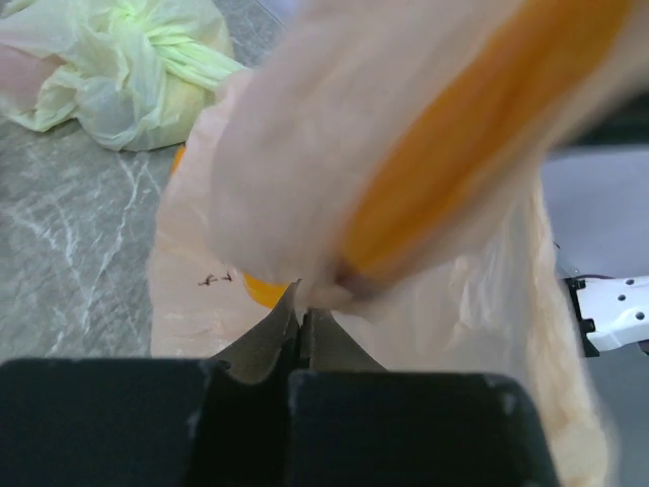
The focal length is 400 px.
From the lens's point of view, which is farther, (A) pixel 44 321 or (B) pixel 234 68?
(B) pixel 234 68

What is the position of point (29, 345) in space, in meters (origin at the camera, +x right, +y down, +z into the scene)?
(-0.249, 0.084, 0.333)

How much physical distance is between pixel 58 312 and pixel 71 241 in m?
0.072

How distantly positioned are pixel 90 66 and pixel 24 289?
0.720 feet

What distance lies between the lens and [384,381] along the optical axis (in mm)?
33

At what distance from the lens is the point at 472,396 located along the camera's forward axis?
32 millimetres

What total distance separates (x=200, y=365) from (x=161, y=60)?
454mm

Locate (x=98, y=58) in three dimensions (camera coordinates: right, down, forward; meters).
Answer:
(-0.219, -0.183, 0.383)

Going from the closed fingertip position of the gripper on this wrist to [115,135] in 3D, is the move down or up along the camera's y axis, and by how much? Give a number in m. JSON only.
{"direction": "up", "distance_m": 0.134}

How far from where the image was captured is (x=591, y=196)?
2.047 ft

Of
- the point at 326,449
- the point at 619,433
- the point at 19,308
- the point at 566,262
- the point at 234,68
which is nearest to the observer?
the point at 326,449

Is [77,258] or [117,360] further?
[77,258]

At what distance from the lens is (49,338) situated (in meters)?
0.341

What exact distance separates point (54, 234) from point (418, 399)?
1.447 ft

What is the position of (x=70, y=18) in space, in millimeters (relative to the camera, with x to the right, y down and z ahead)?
(-235, -211, 365)

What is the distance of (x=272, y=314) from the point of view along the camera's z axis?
0.111m

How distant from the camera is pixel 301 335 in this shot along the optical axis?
0.315 feet

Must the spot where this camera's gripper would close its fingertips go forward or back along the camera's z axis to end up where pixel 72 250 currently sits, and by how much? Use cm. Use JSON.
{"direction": "forward", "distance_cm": 23.2}

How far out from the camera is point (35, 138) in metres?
0.418

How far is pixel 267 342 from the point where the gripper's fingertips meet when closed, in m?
0.060

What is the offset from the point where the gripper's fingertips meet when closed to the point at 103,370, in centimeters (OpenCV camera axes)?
(-1.3, -0.7, -11.6)

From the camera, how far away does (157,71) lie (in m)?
0.403

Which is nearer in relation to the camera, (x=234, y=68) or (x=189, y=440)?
(x=189, y=440)

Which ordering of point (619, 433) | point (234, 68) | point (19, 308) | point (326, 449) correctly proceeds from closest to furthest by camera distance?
point (326, 449)
point (19, 308)
point (234, 68)
point (619, 433)

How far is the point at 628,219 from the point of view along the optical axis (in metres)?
0.612
